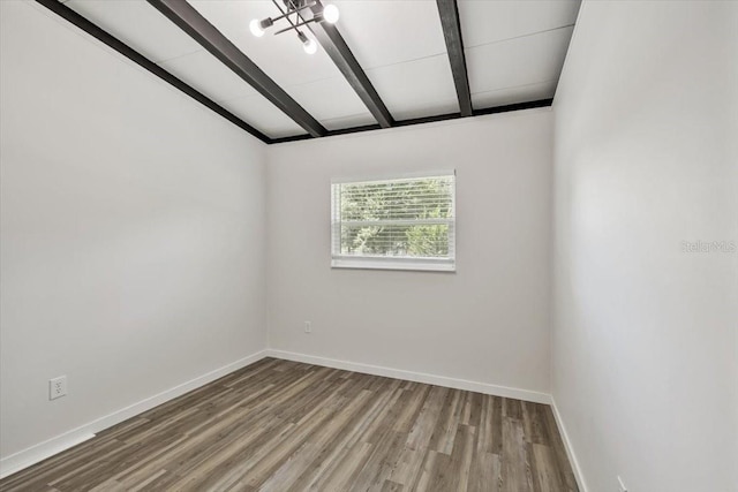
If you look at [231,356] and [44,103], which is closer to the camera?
[44,103]

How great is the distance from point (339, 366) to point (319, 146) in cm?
240

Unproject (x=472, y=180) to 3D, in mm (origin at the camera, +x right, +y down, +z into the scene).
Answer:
(937, -597, 3006)

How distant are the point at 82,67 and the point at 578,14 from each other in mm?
3164

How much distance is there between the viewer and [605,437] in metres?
1.36

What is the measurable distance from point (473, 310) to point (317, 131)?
2392 mm

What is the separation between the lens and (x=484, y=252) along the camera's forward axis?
2.96 m

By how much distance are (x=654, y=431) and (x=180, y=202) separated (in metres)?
3.32

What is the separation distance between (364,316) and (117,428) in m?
2.14

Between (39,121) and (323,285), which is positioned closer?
(39,121)

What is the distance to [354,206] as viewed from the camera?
3.55 metres

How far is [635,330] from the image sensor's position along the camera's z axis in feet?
3.50

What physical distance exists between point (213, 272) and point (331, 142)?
5.96 feet

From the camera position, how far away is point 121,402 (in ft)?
8.16

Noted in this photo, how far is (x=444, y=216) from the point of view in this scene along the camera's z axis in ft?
10.4

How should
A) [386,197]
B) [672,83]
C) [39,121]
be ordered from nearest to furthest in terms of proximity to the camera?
[672,83], [39,121], [386,197]

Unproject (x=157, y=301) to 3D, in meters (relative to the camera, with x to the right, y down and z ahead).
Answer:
(-1.76, 0.46, 2.75)

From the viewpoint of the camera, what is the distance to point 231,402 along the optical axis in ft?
9.17

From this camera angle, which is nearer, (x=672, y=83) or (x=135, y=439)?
(x=672, y=83)

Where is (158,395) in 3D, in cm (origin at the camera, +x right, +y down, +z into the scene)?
(-174, 124, 274)

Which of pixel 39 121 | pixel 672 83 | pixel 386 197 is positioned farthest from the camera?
pixel 386 197

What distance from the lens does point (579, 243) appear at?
1.82 meters

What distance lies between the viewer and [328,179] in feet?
11.9
